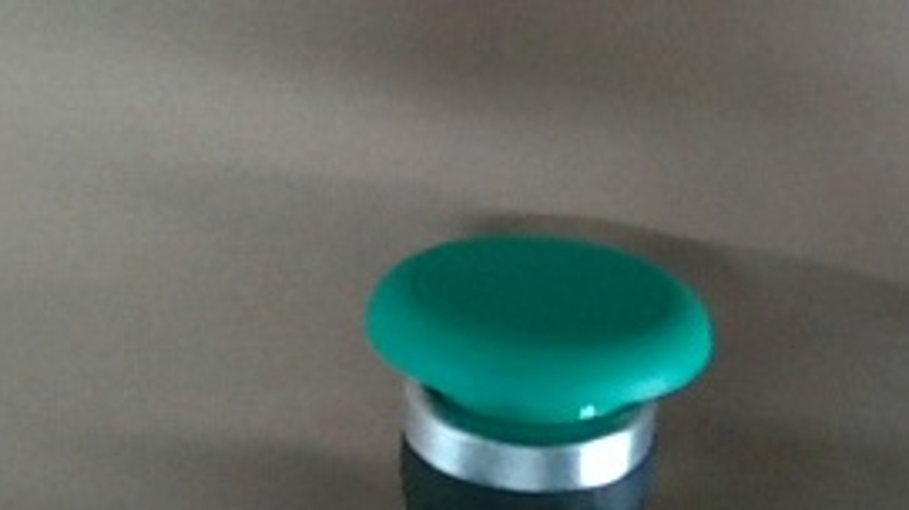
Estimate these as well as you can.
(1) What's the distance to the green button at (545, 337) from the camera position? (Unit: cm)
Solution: Its depth is about 14.3 cm.
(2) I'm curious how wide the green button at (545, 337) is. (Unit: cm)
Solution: It measures about 3.8 cm.
